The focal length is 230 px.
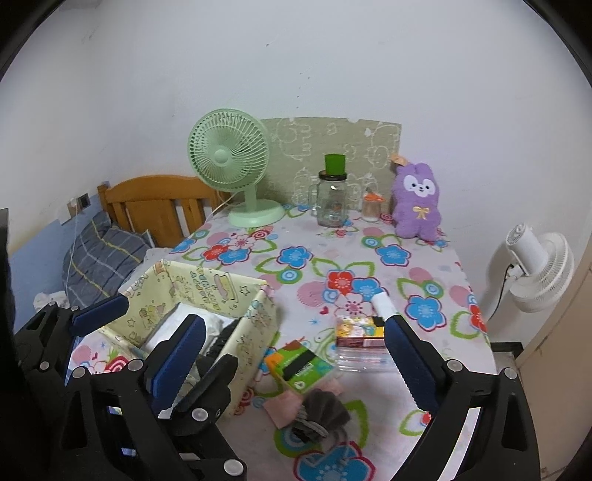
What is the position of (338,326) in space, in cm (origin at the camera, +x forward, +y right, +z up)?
(29.2, 5.9, -9.7)

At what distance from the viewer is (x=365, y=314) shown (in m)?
0.343

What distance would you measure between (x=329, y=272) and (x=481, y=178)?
0.580 meters

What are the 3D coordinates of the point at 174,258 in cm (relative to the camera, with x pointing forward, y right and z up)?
(50.2, -29.1, -1.2)

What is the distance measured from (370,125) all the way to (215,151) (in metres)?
0.421

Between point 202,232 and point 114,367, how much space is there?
0.432 metres

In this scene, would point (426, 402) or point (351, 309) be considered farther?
point (351, 309)

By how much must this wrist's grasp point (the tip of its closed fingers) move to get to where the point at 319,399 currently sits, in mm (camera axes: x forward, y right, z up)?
(69, 25, -113)

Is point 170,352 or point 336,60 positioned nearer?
point 170,352

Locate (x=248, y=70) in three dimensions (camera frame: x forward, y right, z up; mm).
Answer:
(525, -141, 565)

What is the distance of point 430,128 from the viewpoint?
19.16 inches

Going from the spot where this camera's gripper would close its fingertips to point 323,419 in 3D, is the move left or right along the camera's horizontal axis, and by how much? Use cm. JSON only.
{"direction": "right", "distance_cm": 2.8}

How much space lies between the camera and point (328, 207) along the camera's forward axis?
1.830 feet

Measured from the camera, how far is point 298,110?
572 mm

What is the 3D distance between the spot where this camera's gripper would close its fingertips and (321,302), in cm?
25.1

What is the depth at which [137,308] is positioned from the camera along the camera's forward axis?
27.1 cm

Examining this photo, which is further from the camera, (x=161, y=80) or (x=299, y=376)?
(x=161, y=80)

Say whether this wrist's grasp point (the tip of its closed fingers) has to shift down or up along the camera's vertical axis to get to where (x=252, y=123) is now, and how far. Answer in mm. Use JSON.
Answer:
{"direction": "up", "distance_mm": 322}

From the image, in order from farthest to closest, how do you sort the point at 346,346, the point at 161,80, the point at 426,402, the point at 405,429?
the point at 161,80, the point at 346,346, the point at 405,429, the point at 426,402

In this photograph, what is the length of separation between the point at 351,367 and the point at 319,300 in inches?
5.31

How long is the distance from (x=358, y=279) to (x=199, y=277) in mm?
278

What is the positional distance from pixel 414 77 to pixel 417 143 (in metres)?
0.202

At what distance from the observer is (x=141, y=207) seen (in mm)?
916

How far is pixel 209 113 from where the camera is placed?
424mm

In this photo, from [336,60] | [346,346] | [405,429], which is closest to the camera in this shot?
[405,429]

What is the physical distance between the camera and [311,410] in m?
0.190

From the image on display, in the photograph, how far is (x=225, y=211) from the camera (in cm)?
72.2
